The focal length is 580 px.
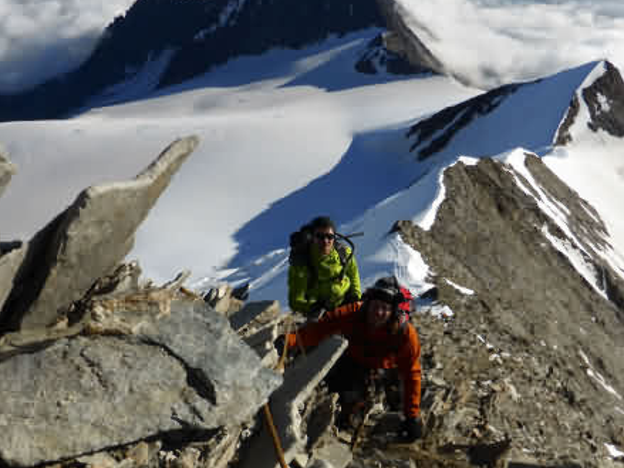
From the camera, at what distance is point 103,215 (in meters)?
6.64

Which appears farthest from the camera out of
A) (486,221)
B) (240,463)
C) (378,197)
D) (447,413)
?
(378,197)

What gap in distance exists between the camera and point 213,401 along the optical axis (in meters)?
5.62

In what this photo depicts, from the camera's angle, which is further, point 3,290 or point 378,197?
point 378,197

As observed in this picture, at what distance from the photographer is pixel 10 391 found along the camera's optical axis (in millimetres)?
5044

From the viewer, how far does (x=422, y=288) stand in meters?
17.3

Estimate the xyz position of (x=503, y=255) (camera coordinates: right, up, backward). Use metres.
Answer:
(8.28, -0.92, -24.48)

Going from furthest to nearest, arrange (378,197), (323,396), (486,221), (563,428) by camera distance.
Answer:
(378,197)
(486,221)
(563,428)
(323,396)

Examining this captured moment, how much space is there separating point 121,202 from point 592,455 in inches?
439

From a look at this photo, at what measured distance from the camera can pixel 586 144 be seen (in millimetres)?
57300

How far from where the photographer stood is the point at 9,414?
4904 mm

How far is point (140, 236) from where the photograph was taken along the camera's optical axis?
53.8 m

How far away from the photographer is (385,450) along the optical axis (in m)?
7.87

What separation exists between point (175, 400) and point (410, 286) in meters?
12.6

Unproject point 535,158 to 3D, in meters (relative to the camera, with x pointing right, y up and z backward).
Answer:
(16.59, 5.60, -42.03)

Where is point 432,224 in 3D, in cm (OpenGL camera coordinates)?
(495, 41, -2338)

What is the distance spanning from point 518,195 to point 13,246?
96.1ft

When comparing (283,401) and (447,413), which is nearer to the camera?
(283,401)

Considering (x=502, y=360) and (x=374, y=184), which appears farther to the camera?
(x=374, y=184)

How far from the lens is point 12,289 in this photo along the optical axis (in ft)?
22.0

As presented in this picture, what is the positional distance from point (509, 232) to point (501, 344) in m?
12.5

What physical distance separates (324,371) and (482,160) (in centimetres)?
2801

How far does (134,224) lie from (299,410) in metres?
3.06
